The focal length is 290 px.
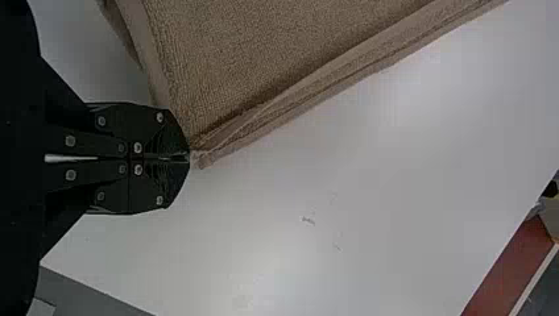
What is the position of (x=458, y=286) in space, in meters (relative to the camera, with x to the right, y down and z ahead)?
(0.242, 0.181, 0.394)

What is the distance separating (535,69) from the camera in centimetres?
37.3

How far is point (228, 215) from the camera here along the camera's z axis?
0.786 feet

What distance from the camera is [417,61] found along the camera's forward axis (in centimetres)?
29.0

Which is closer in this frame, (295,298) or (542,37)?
(295,298)

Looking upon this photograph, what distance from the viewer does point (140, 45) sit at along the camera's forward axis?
0.558 ft

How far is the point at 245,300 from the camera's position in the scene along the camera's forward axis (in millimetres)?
262

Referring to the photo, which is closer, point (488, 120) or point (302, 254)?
point (302, 254)

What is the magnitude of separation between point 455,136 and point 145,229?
33.8cm

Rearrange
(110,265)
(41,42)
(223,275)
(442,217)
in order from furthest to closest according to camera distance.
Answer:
(442,217), (223,275), (110,265), (41,42)

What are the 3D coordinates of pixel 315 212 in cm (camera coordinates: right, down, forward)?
(3.1, 5.4, 27.5)

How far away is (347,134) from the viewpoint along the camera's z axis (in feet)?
0.894

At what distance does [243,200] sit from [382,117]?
0.160 m

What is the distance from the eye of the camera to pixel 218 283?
0.812 ft

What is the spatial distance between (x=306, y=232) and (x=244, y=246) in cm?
6.1

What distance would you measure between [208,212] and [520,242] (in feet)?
8.779

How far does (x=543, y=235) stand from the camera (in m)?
2.238

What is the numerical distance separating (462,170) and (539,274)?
2902mm

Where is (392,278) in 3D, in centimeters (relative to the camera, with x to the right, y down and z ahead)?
(12.8, 14.4, 33.7)

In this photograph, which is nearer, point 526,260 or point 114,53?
point 114,53

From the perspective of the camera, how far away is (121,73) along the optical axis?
0.190m

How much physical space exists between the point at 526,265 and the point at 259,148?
2882 mm

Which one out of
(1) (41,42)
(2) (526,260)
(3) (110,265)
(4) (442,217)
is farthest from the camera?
(2) (526,260)
